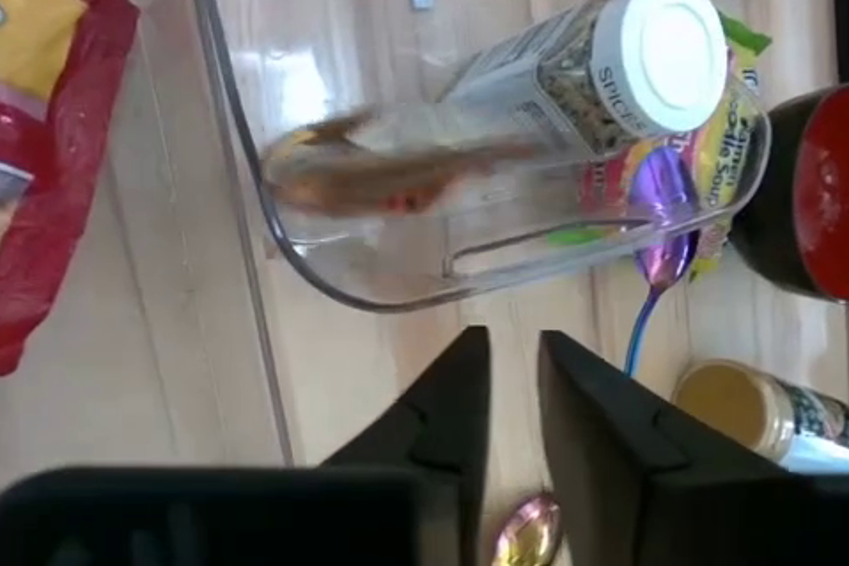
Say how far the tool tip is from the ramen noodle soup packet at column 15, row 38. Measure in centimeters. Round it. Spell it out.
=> fifteen centimetres
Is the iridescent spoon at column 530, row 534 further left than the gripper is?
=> no
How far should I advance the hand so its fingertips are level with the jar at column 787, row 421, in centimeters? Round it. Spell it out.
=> fifteen centimetres
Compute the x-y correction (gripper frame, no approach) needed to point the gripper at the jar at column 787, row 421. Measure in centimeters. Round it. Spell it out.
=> sixteen centimetres to the right; thirteen centimetres down
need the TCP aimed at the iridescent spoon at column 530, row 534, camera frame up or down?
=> down
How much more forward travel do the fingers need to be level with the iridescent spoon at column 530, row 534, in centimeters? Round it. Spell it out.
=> twelve centimetres
